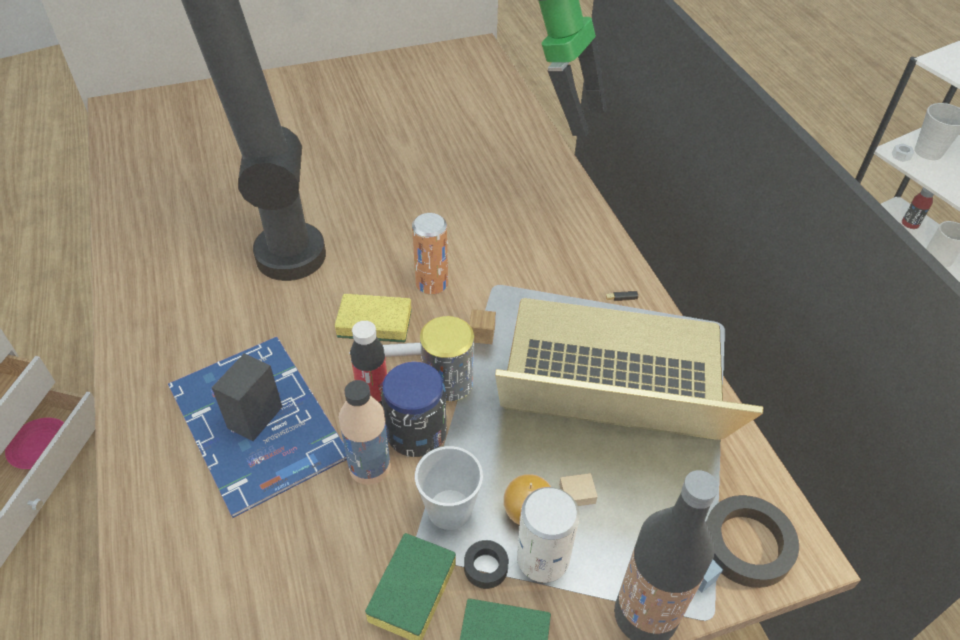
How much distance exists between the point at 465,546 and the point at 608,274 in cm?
53.9

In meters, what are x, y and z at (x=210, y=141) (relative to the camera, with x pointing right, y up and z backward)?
(-0.525, 0.348, -1.566)

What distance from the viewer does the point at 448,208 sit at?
56.82 inches

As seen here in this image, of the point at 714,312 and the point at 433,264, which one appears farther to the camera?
the point at 714,312

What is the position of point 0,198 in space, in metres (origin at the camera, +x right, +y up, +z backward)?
(-1.658, 0.420, -2.777)

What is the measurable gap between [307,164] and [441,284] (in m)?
0.427

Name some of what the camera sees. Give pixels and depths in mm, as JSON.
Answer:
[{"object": "plug", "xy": [623, 296], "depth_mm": 1290}, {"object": "box", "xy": [247, 396], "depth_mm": 1044}]

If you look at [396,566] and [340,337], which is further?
[340,337]

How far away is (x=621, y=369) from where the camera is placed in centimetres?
118.5

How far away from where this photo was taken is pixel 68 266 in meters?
2.562

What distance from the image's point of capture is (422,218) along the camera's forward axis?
4.012 feet

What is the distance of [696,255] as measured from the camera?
5.630ft

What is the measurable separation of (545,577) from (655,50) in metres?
1.165

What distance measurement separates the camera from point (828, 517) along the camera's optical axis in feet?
4.841

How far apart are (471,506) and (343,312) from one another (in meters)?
0.396

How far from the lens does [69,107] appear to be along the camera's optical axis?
3.143 m

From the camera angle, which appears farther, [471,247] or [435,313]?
[471,247]

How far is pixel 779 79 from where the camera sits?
3344 millimetres
